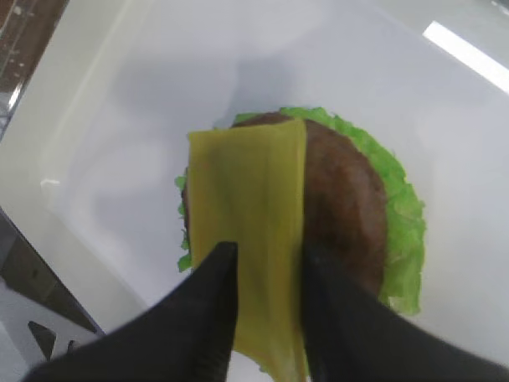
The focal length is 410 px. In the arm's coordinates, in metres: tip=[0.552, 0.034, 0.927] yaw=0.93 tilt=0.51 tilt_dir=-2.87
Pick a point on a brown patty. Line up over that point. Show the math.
Brown patty: pixel (343, 209)
Spot straight below the gripper: (278, 266)
Offset right in the image ≈ 0.013 m
Offset up in the image ≈ 0.015 m
Image right, in the arm's axes = (cos(yaw), sin(yaw)) = (cos(0.93), sin(0.93)) = (0.598, 0.802)
Image up, in the arm's axes = (-sin(yaw), cos(yaw)) = (-0.802, 0.598)
Move = offset right · image right + offset up · image up = 0.013 · (0.598, 0.802) + 0.015 · (-0.802, 0.598) = (-0.004, 0.019) m
Goal = tip + move = (0.552, 0.034) + (-0.004, 0.019) = (0.548, 0.053) m
Length of the move = √((-0.004)² + 0.019²) = 0.019 m
Already lined up (within 0.02 m)? 0.019 < 0.02, so yes
